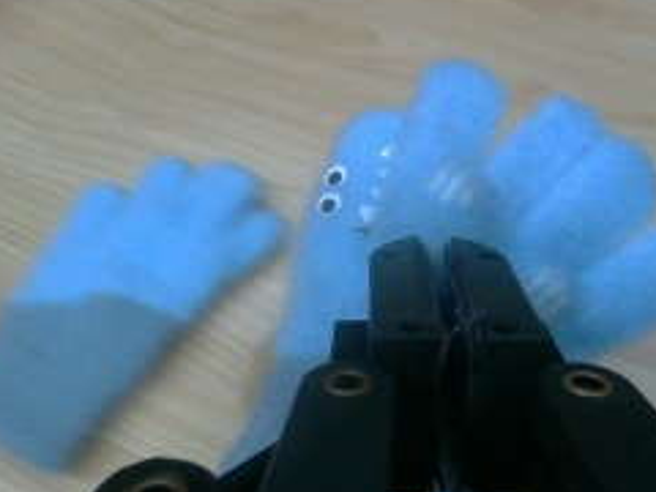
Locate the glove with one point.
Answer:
(534, 198)

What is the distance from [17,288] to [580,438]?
0.220 meters

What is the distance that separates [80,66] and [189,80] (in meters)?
0.059

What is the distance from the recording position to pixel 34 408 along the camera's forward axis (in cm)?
19.3

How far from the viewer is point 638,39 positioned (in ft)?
0.886

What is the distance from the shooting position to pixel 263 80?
0.936 ft

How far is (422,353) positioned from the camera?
7.6 cm

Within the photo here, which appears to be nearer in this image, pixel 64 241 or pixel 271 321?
pixel 271 321

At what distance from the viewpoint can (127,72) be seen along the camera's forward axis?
0.982 feet

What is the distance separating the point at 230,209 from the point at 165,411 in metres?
0.079

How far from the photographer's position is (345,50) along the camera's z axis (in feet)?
0.949

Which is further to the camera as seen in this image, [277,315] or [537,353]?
[277,315]

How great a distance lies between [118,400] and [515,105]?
0.651 ft

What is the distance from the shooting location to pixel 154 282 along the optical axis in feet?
0.726

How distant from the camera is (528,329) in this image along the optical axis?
76 mm

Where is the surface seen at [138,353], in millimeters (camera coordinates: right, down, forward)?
(-63, 37, 204)

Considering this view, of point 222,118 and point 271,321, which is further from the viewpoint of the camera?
point 222,118

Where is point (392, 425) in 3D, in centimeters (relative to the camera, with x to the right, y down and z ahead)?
(0.7, 1.9, 6.3)
